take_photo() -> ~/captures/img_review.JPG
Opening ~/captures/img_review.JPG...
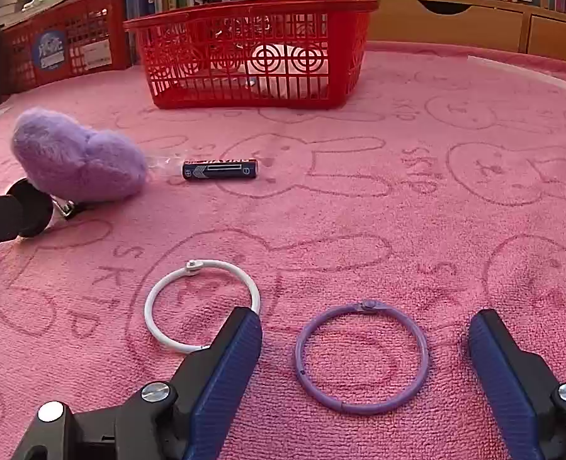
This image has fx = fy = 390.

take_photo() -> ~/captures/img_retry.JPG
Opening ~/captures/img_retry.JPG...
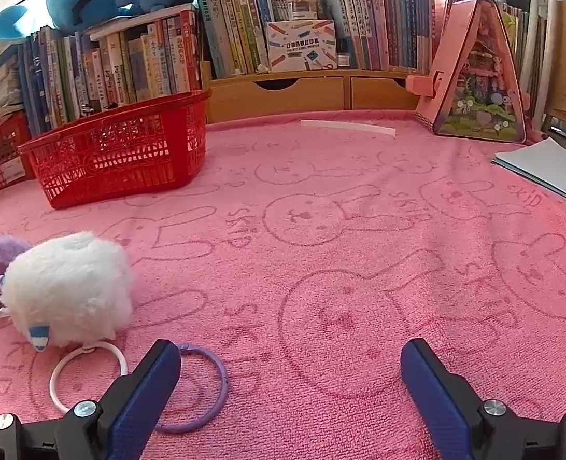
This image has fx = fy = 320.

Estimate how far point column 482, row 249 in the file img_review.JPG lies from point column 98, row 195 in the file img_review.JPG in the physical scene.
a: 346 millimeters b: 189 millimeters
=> b
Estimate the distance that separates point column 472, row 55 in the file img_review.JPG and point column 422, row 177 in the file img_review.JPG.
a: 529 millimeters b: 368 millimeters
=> b
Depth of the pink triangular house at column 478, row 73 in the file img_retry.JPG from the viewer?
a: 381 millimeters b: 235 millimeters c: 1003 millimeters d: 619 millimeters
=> a
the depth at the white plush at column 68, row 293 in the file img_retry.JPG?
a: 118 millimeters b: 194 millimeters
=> a
